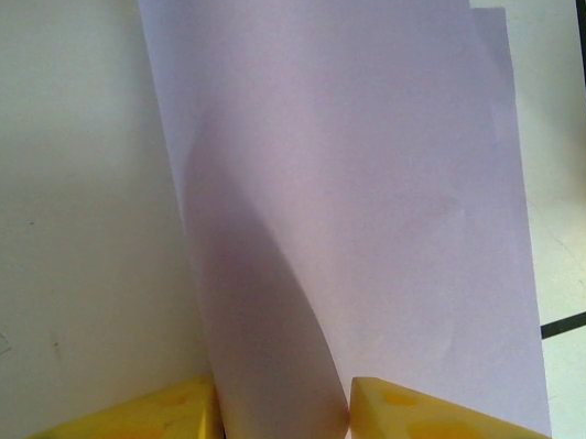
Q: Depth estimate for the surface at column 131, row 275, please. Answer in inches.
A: 3 in.
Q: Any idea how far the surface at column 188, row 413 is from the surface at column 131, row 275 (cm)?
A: 3 cm.
